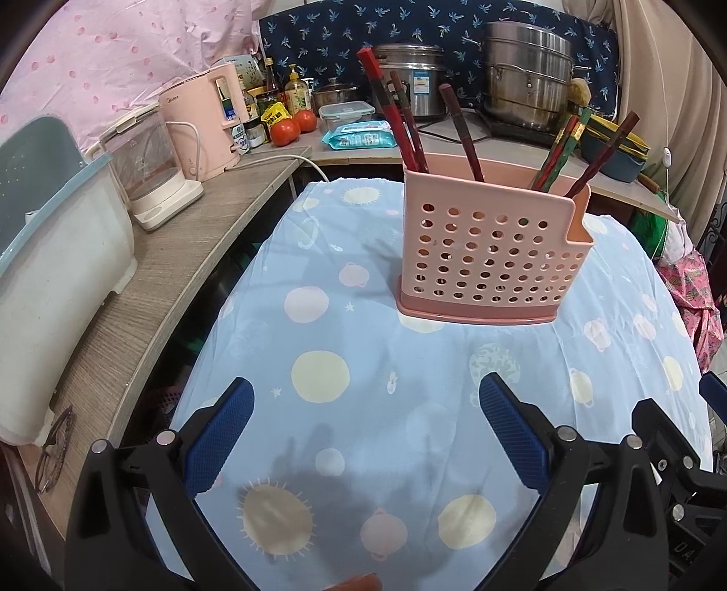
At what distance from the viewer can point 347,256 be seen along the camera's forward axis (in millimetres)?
338

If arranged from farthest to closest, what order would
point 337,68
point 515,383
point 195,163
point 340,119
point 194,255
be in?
point 337,68 → point 340,119 → point 195,163 → point 194,255 → point 515,383

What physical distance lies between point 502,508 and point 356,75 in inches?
49.37

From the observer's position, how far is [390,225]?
1.242 feet

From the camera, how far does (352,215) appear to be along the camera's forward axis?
400 mm

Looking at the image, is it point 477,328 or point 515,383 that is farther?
point 477,328

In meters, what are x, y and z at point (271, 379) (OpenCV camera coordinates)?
(-0.086, 0.078, 0.239)

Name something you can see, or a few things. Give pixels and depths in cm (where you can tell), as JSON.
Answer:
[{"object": "clear kettle", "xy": [146, 168]}, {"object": "pink holder", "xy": [491, 255], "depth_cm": 20.9}, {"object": "wooden counter", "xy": [150, 291], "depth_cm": 27.5}, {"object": "lidded box", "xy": [348, 114], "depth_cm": 61.9}, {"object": "white bin", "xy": [55, 255]}, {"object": "tablecloth", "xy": [318, 346], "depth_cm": 26.0}]

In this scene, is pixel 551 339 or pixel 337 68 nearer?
pixel 551 339

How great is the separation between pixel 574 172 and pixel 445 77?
18.19 inches

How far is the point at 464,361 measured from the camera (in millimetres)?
239

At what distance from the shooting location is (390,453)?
192mm

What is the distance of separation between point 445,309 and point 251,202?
321mm

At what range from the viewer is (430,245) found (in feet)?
0.716

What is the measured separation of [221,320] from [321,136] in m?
0.613

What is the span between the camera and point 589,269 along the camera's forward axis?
1.000ft

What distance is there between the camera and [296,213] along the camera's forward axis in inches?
16.48

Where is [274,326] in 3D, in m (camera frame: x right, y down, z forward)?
(-0.093, 0.032, 0.278)
